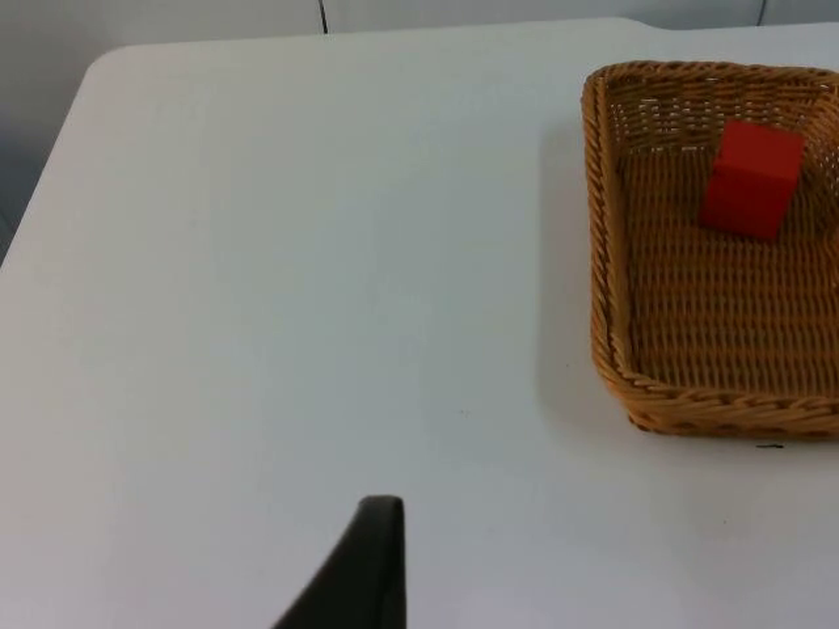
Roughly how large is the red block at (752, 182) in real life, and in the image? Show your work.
Actual size ≈ 6.7 cm
Opposite edges: (738, 233), (768, 127)
Size in the image = √((768 - 738)² + (233 - 127)²) = 110 px
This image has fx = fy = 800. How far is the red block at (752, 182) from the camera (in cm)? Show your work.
Distance = focal length × actual size / size in the image = 800 × 6.7 / 110 = 48.7 cm
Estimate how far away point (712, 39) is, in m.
0.700
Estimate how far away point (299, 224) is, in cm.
57.7
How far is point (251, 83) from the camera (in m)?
0.697
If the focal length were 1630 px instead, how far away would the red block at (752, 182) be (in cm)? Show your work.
Distance = focal length × actual size / size in the image = 1630 × 6.7 / 110 = 99.3 cm
